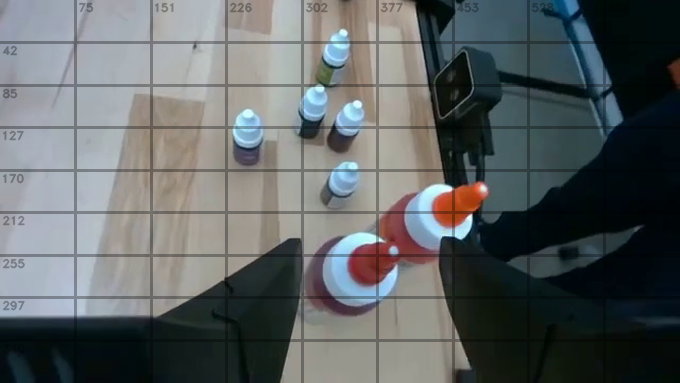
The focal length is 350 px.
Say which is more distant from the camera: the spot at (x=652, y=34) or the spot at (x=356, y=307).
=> The spot at (x=652, y=34).
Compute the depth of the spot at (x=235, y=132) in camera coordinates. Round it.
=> 21 cm.
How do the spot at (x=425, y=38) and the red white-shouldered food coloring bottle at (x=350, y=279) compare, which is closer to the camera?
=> The red white-shouldered food coloring bottle at (x=350, y=279).
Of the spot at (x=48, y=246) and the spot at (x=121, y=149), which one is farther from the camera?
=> The spot at (x=121, y=149).
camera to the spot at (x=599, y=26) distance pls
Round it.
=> 186 cm.
